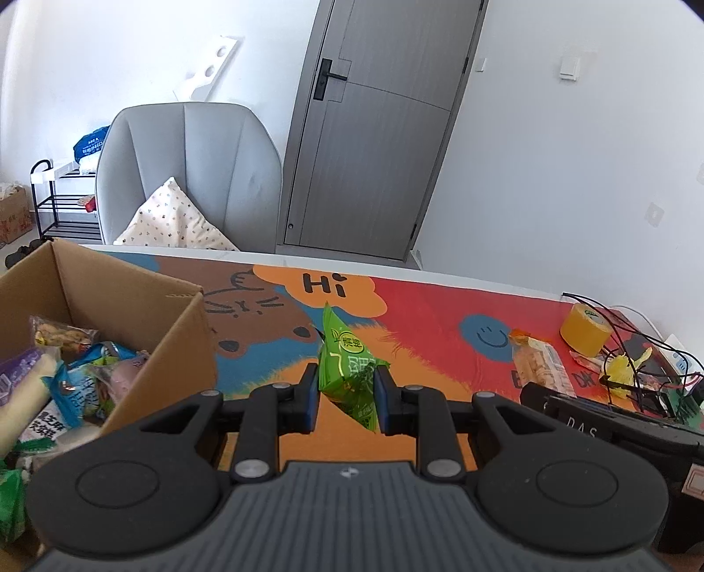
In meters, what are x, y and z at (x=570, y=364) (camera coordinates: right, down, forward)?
(0.307, 0.095, 0.370)

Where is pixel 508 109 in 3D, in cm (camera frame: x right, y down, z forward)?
(69.9, -80.7, 113.3)

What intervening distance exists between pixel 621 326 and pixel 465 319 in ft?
1.476

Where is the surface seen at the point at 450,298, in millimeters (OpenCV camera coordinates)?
(140, 4, 435)

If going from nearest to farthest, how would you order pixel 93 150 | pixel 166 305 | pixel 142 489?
pixel 142 489 → pixel 166 305 → pixel 93 150

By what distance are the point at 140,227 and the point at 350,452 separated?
628 millimetres

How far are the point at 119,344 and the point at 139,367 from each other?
0.052 meters

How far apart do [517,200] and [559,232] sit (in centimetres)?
27.4

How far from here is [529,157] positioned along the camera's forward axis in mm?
1028

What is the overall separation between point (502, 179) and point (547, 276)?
493 mm

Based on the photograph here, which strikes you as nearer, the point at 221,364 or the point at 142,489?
the point at 142,489

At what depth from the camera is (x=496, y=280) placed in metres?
1.214

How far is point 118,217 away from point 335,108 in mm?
1314

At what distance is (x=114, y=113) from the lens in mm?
1275

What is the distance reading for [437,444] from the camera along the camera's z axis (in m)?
0.069

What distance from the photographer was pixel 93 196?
1.346 m

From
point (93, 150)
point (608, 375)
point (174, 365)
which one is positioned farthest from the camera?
point (93, 150)

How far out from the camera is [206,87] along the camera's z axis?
49.13 inches

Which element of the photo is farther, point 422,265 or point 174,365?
point 422,265

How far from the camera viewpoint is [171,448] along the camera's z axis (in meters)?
0.060

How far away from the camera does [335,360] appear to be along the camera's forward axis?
142 mm

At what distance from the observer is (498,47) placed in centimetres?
114.3

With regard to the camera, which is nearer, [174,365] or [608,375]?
[174,365]
